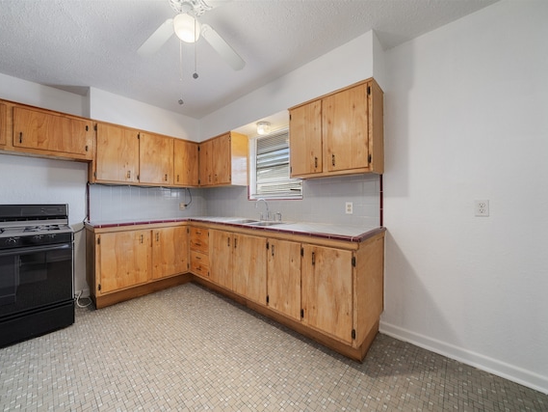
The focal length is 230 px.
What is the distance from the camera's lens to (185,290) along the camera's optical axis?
3008 millimetres

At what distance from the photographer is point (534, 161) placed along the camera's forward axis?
1522mm

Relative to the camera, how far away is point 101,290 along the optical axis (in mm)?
2461

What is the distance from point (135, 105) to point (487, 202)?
13.3 feet

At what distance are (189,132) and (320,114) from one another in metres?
2.52

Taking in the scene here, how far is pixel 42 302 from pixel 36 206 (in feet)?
3.40

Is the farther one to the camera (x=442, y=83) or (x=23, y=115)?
(x=23, y=115)

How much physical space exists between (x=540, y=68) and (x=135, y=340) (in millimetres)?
3599

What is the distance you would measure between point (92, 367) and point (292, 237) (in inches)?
68.7

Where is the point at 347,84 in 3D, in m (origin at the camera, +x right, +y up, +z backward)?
(0.65, 1.08, -2.04)

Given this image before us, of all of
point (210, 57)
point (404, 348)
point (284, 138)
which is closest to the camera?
point (404, 348)

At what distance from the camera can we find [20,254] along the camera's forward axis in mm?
1942

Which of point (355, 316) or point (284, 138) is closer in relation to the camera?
point (355, 316)

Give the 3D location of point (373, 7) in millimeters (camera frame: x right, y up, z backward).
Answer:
(723, 1451, -1680)

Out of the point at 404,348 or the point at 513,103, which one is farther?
the point at 404,348

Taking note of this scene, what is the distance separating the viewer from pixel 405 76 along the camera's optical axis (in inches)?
79.1

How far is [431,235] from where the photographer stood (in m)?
1.89

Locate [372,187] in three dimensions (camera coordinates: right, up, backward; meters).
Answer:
(0.93, 0.17, -2.17)

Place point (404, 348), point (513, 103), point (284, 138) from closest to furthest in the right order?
point (513, 103) < point (404, 348) < point (284, 138)

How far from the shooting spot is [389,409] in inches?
52.5

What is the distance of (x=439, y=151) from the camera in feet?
6.10

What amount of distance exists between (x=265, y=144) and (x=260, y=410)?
285cm

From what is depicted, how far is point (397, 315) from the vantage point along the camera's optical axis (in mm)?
2055
